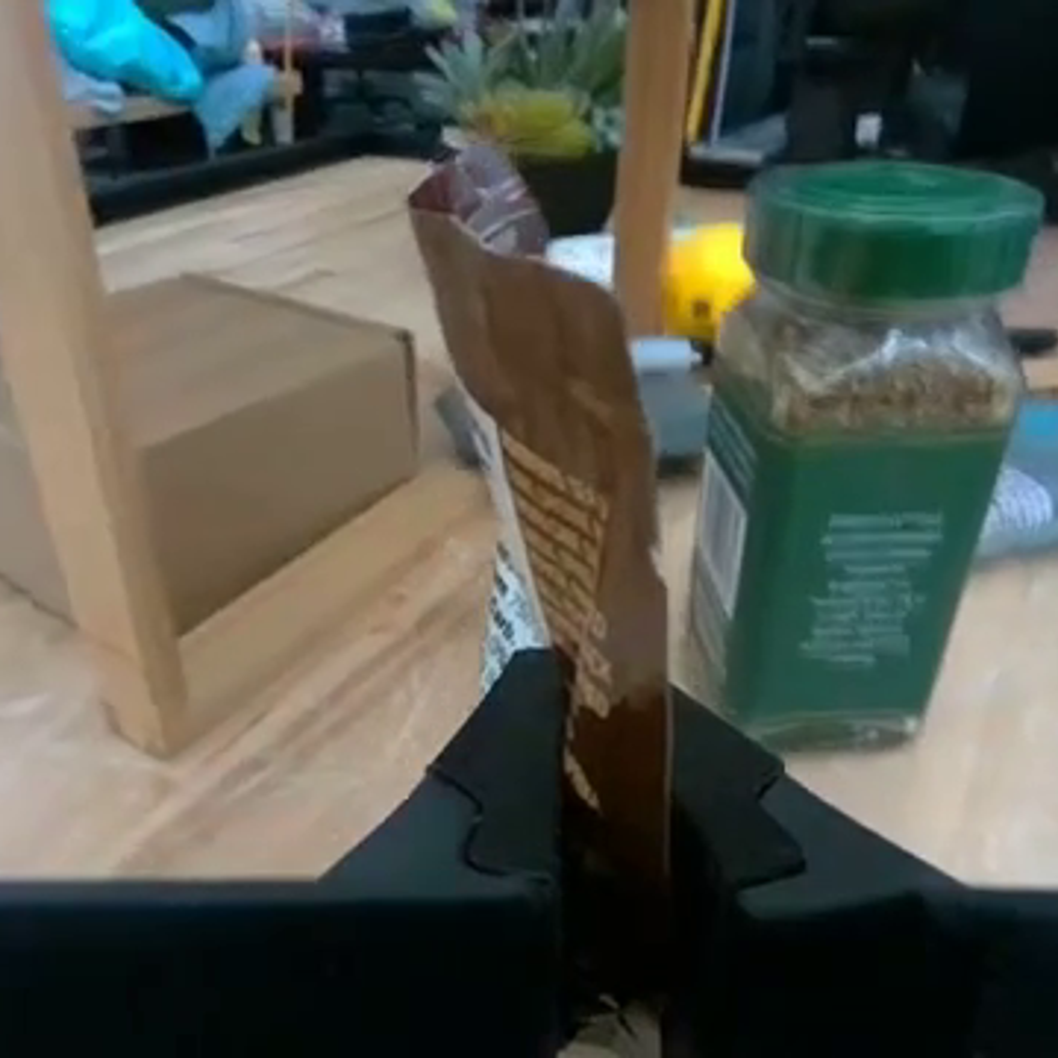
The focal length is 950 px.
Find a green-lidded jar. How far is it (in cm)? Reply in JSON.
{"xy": [853, 442], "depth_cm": 15.7}
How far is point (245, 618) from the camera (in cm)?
23.8
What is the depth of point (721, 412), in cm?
18.2
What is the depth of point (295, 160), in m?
0.763
